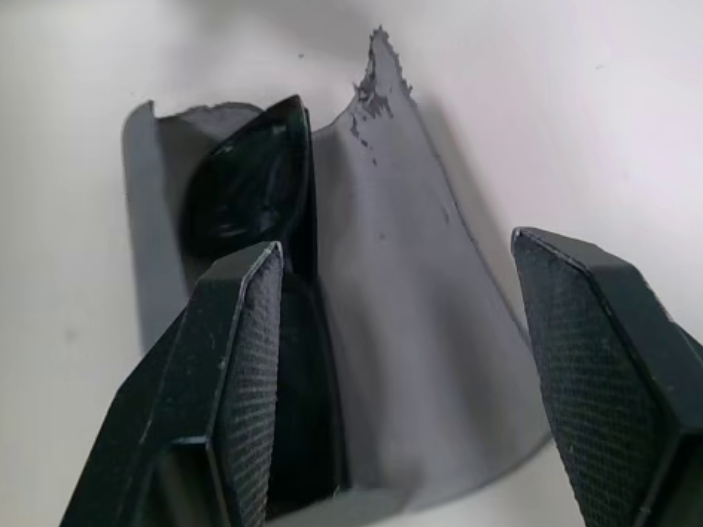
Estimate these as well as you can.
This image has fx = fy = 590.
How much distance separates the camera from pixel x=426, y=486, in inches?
about 6.7 in
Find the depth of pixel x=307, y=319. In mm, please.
about 183 mm
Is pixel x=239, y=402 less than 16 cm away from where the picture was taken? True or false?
true
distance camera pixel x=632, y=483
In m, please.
about 0.067 m
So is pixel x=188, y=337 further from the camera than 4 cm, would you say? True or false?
true
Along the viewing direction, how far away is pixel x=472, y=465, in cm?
about 17.3 cm
